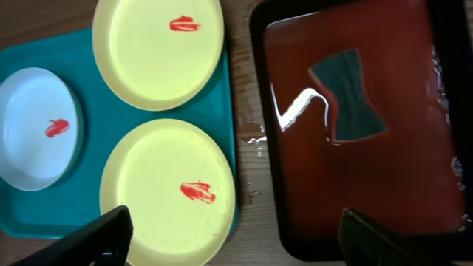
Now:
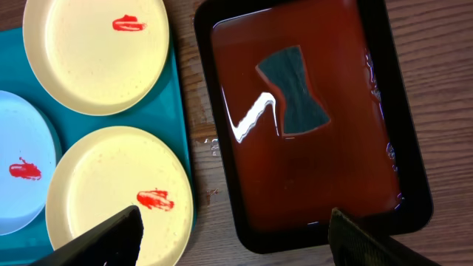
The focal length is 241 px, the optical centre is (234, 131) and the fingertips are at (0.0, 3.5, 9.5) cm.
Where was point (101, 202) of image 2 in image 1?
[147, 189]
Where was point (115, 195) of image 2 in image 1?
[160, 184]
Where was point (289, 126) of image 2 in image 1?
[341, 132]
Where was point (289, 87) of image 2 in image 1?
[344, 92]
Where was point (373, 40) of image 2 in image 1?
[444, 43]
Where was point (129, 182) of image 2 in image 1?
[174, 173]
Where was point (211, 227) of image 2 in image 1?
[252, 228]
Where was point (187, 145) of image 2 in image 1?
[233, 144]
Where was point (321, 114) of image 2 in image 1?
[377, 122]
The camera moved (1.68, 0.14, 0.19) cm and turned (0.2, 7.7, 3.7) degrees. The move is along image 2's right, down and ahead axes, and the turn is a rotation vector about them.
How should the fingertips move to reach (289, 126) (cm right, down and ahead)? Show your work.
Match in image 1: (341, 132)
Lens distortion: small
Without the rotation = (341, 132) rotated by (-0.2, -7.7, -3.7) degrees = (304, 127)
Disparity in x = 304 - 289 = 15 px
Pixels from centre = 304 - 234 = 70 px
Depth = (focal length * move right - pixels from centre * move ahead) / disparity = (241 * 1.68 - 70 * 0.19) / 15 = (404.88 - 13.3) / 15 = 391.58 / 15 = 26.1 cm
Right of the camera = (x - centre x) * depth / focal length = (289 - 234) * 26.1 / 241 = 6.0 cm
Down from the camera = (y - centre y) * depth / focal length = (126 - 131) * 26.1 / 241 = -0.5 cm
Offset = (right, down, depth) - fingertips = (6.0, -0.5, 26.1) - (0.0, 3.5, 9.5) = (6.0, -4.0, 16.6) cm
Between the fingers? no
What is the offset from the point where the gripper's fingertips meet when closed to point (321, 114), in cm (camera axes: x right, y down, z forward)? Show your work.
Match in image 1: (377, 122)
Lens distortion: small, but the parallax is too slight for a reliable depth
Depth by eye ≈ 24.7 cm
Right of the camera = (x - centre x) * depth / focal length = (321 - 234) * 24.7 / 241 = 8.9 cm
Down from the camera = (y - centre y) * depth / focal length = (114 - 131) * 24.7 / 241 = -1.7 cm
Offset = (right, down, depth) - fingertips = (8.9, -1.7, 24.7) - (0.0, 3.5, 9.5) = (8.9, -5.2, 15.2) cm
Between the fingers? no
